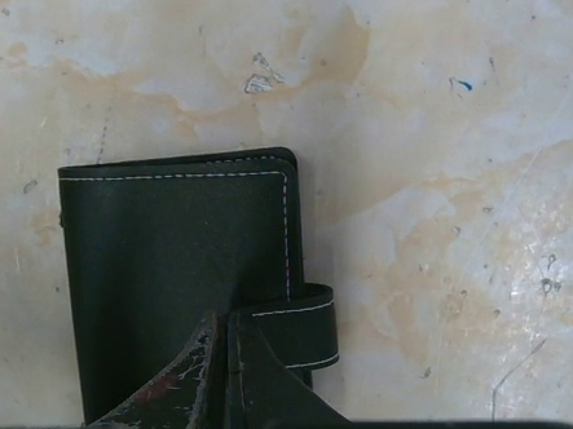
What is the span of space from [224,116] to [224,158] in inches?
0.52

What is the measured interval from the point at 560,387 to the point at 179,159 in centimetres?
13.2

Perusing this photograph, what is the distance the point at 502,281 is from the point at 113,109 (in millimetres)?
130

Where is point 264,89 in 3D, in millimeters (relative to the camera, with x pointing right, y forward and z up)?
(-7, 171, 37)

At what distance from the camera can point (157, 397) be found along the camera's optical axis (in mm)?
86

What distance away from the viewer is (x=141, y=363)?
17.5 cm

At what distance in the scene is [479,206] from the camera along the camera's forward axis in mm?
164

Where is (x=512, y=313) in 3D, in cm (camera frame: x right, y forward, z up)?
(6.5, 16.5, -2.9)

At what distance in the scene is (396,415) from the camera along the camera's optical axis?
0.173 meters

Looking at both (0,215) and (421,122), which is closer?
(421,122)

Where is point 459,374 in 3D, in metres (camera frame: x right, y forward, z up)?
(0.052, 0.169, -0.048)

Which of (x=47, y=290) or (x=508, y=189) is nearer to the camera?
(x=508, y=189)

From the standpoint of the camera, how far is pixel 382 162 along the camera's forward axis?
0.167 metres

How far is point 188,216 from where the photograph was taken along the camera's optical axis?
0.546 feet

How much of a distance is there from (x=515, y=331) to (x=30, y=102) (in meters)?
0.170

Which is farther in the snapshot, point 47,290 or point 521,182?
point 47,290

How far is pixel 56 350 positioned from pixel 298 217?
0.333ft

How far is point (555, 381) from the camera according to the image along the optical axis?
16.5cm

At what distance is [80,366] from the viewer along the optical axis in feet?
0.594

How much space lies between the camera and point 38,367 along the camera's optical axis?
7.64 inches

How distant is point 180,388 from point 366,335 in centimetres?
9.4
